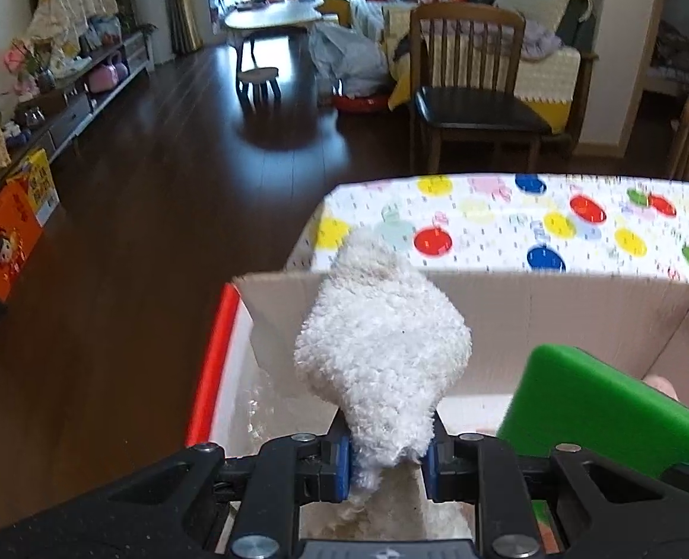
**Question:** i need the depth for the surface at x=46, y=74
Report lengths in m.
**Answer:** 2.067m

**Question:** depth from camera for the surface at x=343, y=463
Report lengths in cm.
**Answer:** 9.5cm

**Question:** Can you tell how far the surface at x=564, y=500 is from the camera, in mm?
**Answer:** 66mm

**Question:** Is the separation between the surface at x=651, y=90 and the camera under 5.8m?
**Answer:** yes

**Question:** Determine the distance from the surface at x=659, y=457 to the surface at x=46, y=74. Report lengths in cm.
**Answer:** 307.7cm

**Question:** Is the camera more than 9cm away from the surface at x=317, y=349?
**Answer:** yes

